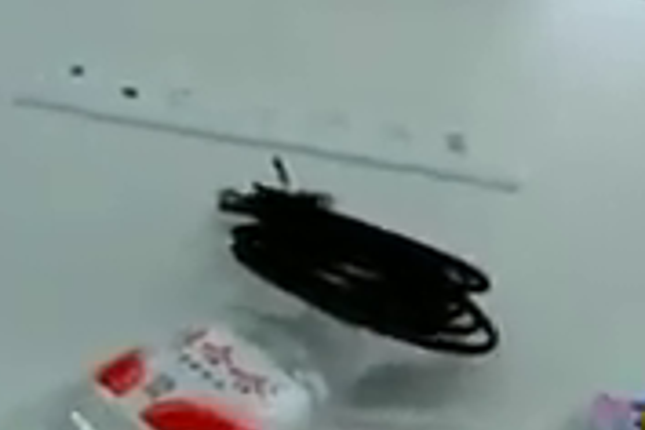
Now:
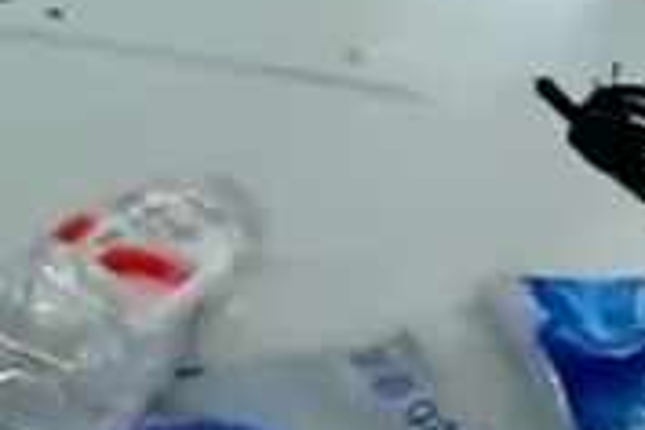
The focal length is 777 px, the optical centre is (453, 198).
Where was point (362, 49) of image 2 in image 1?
[464, 137]
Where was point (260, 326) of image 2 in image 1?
out of view
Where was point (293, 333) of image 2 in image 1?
out of view
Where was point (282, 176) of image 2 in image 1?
hidden
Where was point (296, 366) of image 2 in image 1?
out of view
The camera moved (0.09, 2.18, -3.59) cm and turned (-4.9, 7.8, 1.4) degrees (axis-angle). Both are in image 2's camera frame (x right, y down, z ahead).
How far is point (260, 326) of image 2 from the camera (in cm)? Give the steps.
Match in image 1: out of view, so can't triangulate
Depth ≈ 28.9 cm
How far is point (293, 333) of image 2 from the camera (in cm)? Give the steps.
Match in image 1: out of view, so can't triangulate
Depth ≈ 29.4 cm
